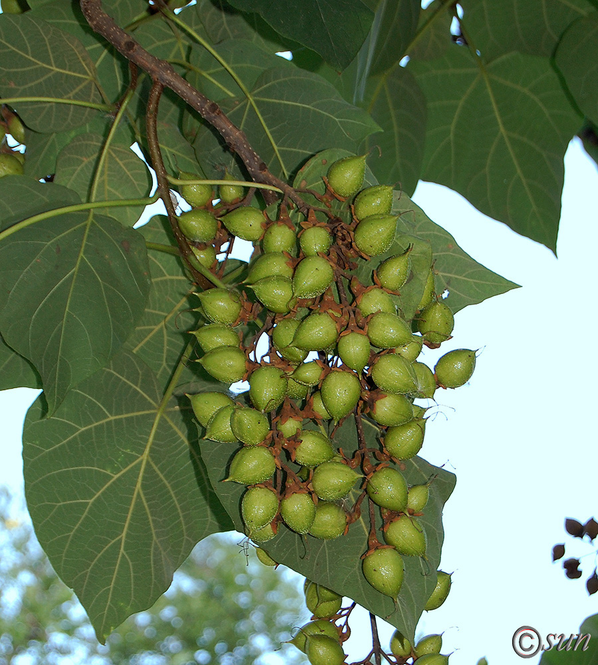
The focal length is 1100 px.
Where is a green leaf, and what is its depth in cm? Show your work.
Position in the image: (117, 490)
Edge pixels: (115, 356), (125, 618)
Size in pixels = √((125 - 115)² + (618 - 356)²) = 262 px
Actual size ≈ 21.0 cm
Distance = focal length × actual size / size in pixels = 1100 × 21.0 / 262 = 88.2 cm
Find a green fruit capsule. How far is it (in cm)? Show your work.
Position in the image: (384, 570)
Edge pixels: (375, 549), (395, 598)
Size in pixels = √((395 - 375)² + (598 - 549)²) = 53 px
Actual size ≈ 3.5 cm
Distance = focal length × actual size / size in pixels = 1100 × 3.5 / 53 = 72.6 cm
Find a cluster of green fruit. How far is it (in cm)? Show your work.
Position in the image: (330, 379)
Edge pixels: (283, 207), (422, 662)
Size in pixels = √((422 - 283)² + (662 - 207)²) = 476 px
Actual size ≈ 31.3 cm
Distance = focal length × actual size / size in pixels = 1100 × 31.3 / 476 = 72.3 cm
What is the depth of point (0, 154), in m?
0.95
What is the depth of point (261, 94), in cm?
88.1
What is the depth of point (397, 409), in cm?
70.4
